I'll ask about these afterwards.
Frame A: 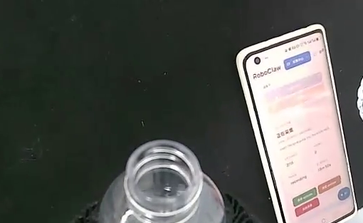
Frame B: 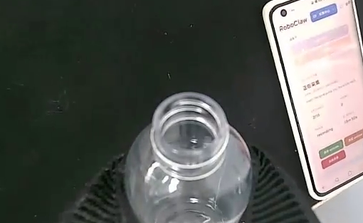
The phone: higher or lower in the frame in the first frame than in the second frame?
lower

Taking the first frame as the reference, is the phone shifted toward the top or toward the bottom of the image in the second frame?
toward the top

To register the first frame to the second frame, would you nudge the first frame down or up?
up

